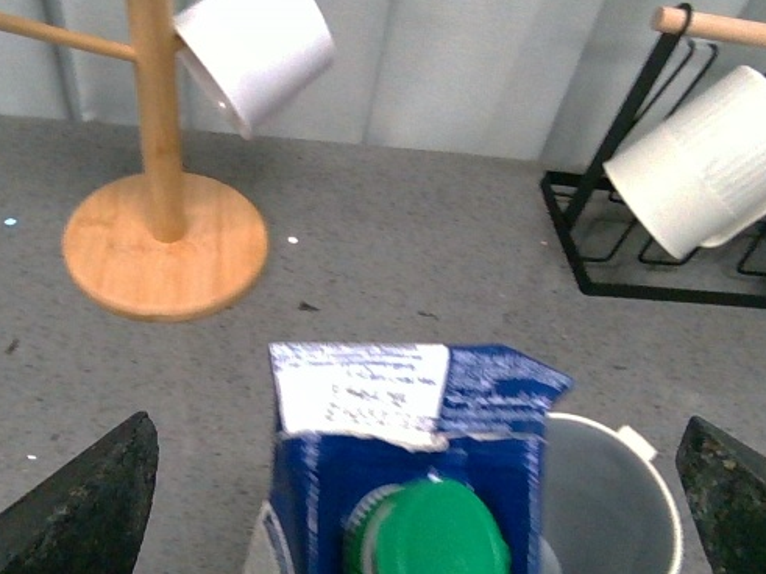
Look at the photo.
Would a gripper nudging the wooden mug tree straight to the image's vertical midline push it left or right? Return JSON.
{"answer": "right"}
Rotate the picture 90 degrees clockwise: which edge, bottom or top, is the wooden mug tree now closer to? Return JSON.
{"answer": "top"}
